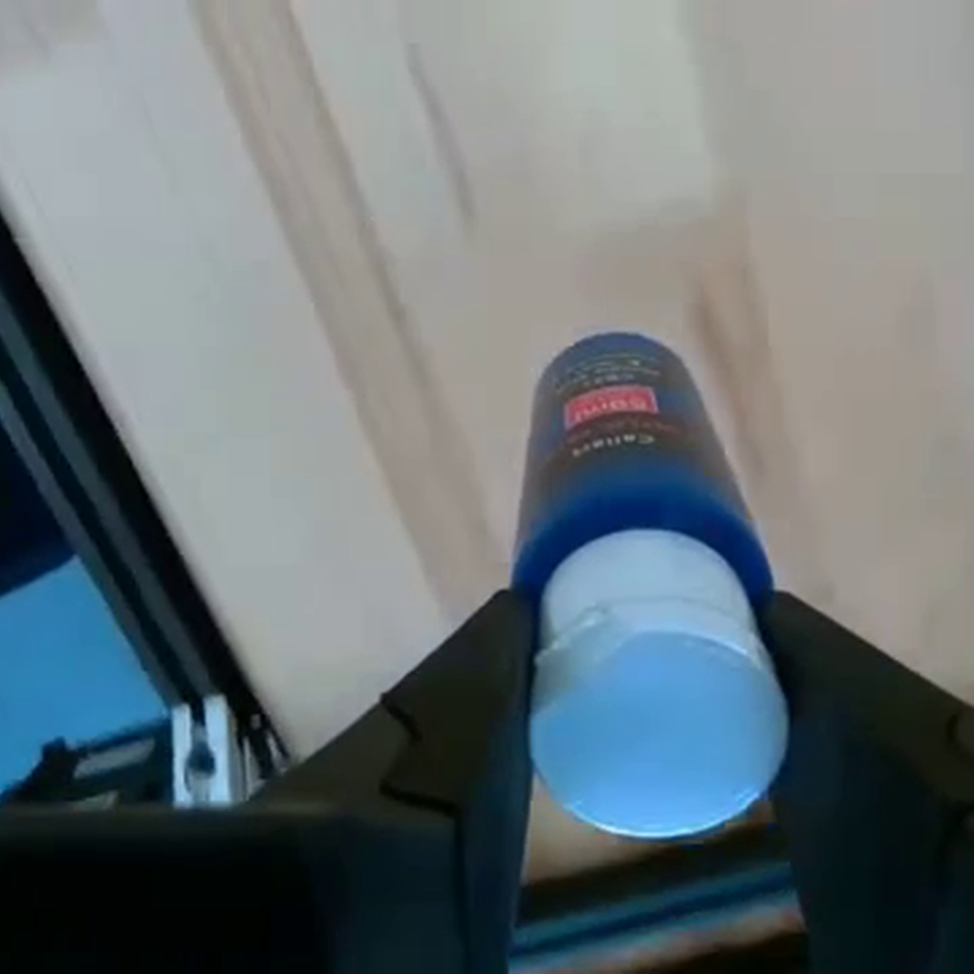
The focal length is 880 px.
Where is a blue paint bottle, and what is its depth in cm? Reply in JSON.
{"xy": [642, 569], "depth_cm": 9.4}
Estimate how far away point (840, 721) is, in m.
0.077
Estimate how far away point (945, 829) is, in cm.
6.1
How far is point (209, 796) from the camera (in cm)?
27.6
